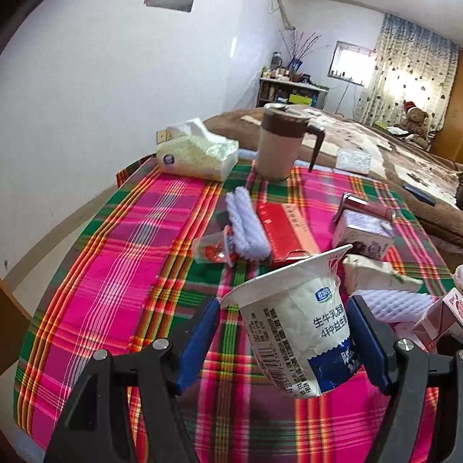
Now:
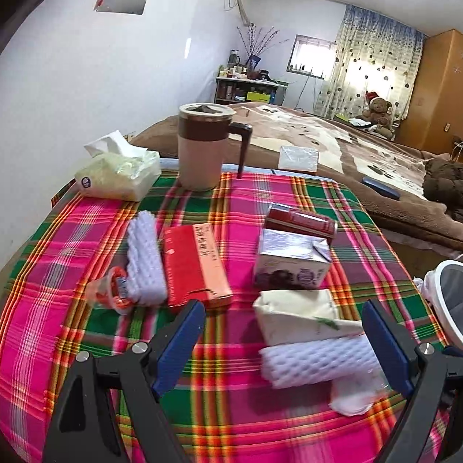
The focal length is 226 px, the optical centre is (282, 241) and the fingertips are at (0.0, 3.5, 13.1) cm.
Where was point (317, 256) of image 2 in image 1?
[385, 233]
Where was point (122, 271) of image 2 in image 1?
[230, 230]
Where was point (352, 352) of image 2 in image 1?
[412, 301]
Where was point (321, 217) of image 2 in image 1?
[383, 208]
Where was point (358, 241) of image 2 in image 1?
[405, 232]
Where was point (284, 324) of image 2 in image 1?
[367, 276]
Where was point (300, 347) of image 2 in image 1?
[381, 291]
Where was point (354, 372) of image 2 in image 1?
[411, 319]
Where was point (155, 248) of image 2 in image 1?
[256, 217]
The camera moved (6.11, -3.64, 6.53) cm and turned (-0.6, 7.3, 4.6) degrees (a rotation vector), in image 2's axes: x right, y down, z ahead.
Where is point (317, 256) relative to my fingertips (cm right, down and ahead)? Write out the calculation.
Same point in image 1: (385, 233)
Lens distortion: too large to triangulate
Estimated depth ≈ 21.5 cm
Right of the camera = (x − centre x) × depth ÷ focal length = (317 − 282) × 21.5 ÷ 226 = 3.3 cm
Down from the camera = (y − centre y) × depth ÷ focal length = (256 − 241) × 21.5 ÷ 226 = 1.4 cm
From the fingertips = (right, down, depth) − fingertips = (3.3, 1.4, 21.5) − (0.0, 3.5, 13.1) = (3.3, -2.1, 8.4) cm
Would the fingertips close on that exact spot? no
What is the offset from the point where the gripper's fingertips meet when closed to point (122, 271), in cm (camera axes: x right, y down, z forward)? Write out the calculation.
Same point in image 1: (230, 230)
Lens distortion: too large to triangulate
Estimated depth ≈ 17.2 cm
Right of the camera ≈ -15.0 cm
Down from the camera ≈ 2.7 cm
From the fingertips = (right, down, depth) − fingertips = (-15.0, 2.7, 17.2) − (0.0, 3.5, 13.1) = (-15.0, -0.8, 4.1) cm
Would the fingertips close on that exact spot? no
